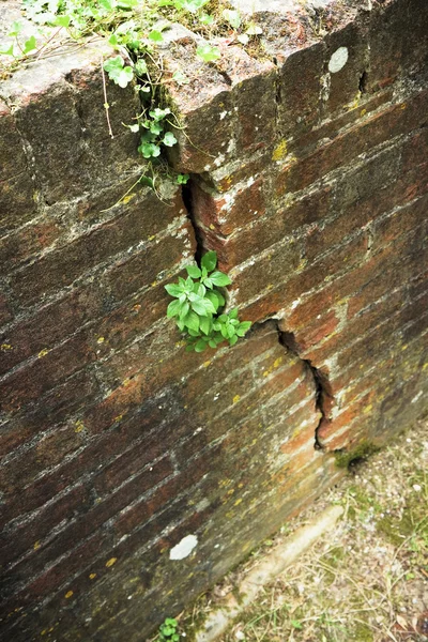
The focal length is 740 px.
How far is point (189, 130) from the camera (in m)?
0.787
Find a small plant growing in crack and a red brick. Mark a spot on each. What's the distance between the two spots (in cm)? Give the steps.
Small plant growing in crack: at (204, 307), depth: about 90.3 cm
Red brick: at (93, 248), depth: about 82.0 cm
Difference across the image: about 13.7 cm
Depth difference = 90.3 - 82.0 = 8.3 cm
Total distance = sqrt(difference across the image^2 + depth difference^2) = sqrt(13.7^2 + 8.3^2) = 16.0 cm
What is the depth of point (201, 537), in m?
1.245
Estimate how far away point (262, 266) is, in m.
0.957
